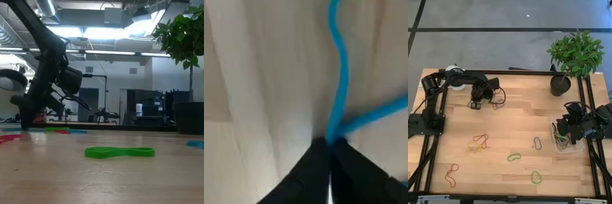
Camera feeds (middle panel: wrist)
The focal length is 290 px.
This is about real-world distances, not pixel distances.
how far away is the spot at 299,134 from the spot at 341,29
1.7 in
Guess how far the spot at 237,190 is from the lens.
5.1 in
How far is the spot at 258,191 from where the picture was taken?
5.1 in
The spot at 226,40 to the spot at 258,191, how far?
2.9 in
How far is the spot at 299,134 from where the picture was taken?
4.1 in
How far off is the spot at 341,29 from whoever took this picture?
3.1 in
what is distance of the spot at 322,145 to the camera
3.8 in
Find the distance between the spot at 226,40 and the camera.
3.3 in
